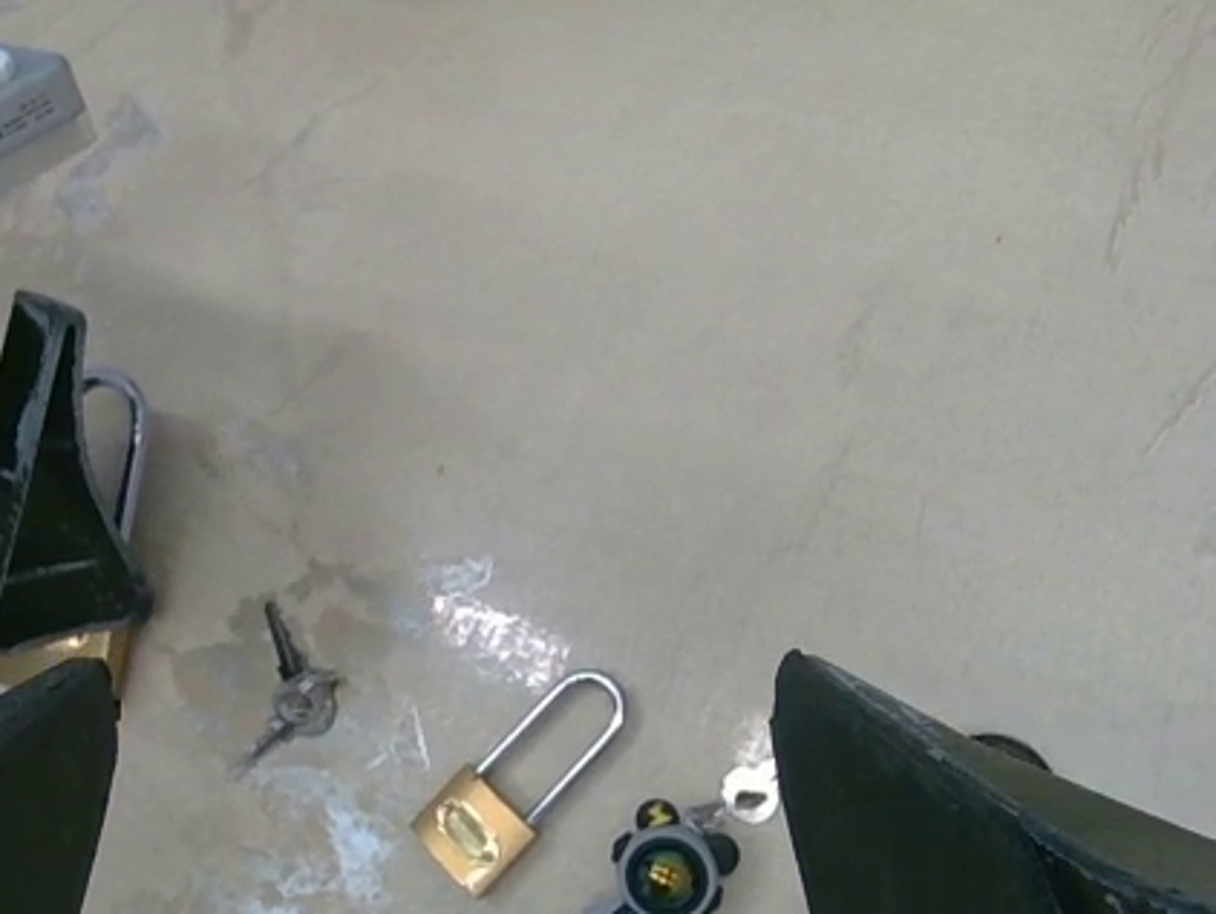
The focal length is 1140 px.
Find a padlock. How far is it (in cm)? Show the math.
Pixel: (468, 828)
Endpoints: (442, 864), (612, 680)
Span in pixels = √((612 − 442)² + (864 − 680)²) = 251 px
Actual span ≈ 7.3 cm
Distance = focal length × actual span / span in pixels = 1140 × 7.3 / 251 = 33.2 cm
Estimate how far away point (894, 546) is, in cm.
32.5
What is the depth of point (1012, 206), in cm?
34.1
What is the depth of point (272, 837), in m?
0.358
